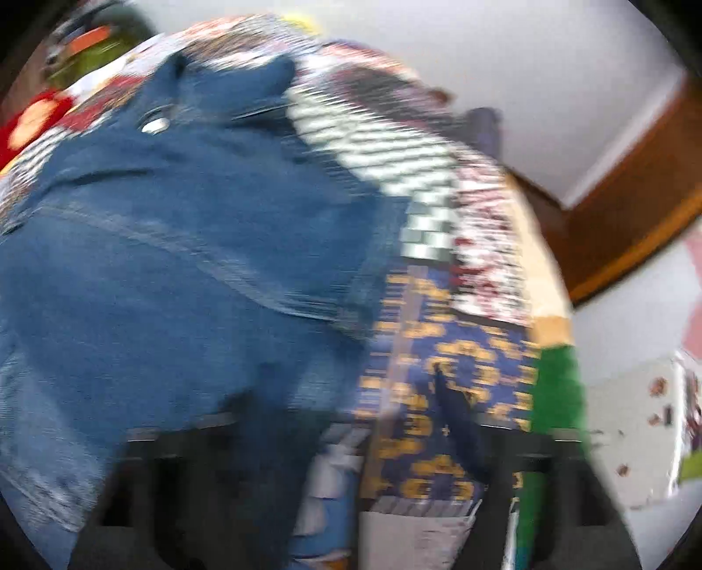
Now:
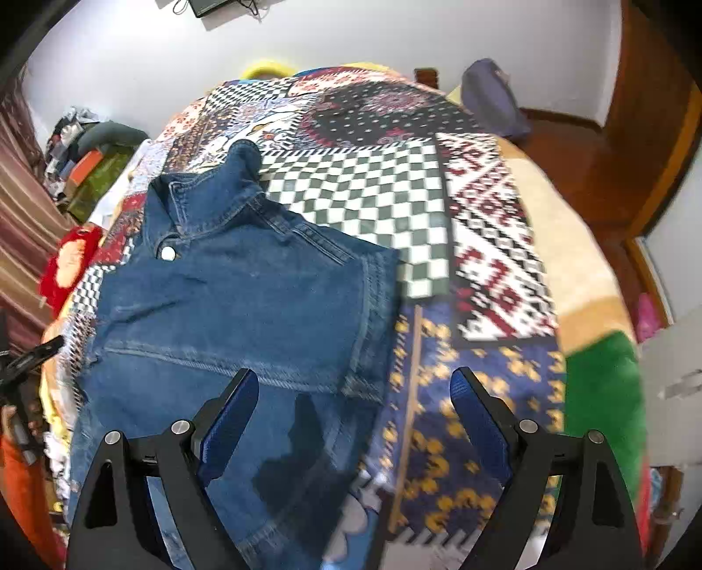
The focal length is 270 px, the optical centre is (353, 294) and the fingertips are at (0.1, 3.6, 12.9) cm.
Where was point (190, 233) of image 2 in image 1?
[192, 114]
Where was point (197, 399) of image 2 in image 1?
[144, 286]
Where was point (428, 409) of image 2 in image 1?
[413, 364]
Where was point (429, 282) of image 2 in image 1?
[429, 248]
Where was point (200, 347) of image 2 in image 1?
[169, 225]
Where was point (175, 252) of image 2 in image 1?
[168, 126]
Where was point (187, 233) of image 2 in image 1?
[189, 113]
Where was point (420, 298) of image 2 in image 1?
[418, 259]
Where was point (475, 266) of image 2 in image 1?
[468, 253]
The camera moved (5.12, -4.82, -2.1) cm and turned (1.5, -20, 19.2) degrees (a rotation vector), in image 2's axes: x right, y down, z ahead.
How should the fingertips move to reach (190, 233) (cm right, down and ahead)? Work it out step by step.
In image 1: (192, 114)
Lens distortion: too large to triangulate
Estimated depth ≈ 25.3 cm
Right of the camera ≈ -18.1 cm
Down from the camera ≈ -6.8 cm
Offset = (right, down, depth) - fingertips = (-18.1, -6.8, 25.3) - (0.1, 3.6, 12.9) = (-18.2, -10.4, 12.4) cm
Would the fingertips close on that exact spot? no
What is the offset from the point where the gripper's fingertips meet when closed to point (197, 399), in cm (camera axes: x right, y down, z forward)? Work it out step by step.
In image 1: (144, 286)
Lens distortion: large, but it mostly cancels out here
With the camera's turn undone = (144, 286) rotated by (-1.5, 20, -19.2) degrees = (273, 337)
Parallax in x = 273 - 197 = 76 px
Pixels from centre = 273 - 353 = -80 px
Depth = (focal length × move right - pixels from centre × move ahead) / parallax = (270 × 5.12 - (-80) × (-2.1)) / 76 = (1382.4 - 168) / 76 = 1214.4 / 76 = 16.0 cm
Right of the camera ≈ -11.3 cm
Down from the camera ≈ 7.5 cm
Offset = (right, down, depth) - fingertips = (-11.3, 7.5, 16.0) - (0.1, 3.6, 12.9) = (-11.4, 3.9, 3.1) cm
Would the fingertips close on that exact spot? no
